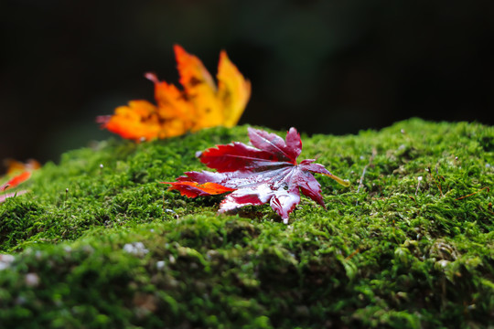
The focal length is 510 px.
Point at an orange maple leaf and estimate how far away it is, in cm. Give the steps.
Pixel: (185, 101)
Opposite edges: (104, 127), (247, 81)
Span in pixels = sqrt((247 - 104)^2 + (127 - 81)^2) = 150 px
Actual span: about 6.0 cm
Depth = focal length * actual span / span in pixels = 510 * 6.0 / 150 = 20.4 cm
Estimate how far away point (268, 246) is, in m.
0.127
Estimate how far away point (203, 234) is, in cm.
12.8
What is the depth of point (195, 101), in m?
0.206
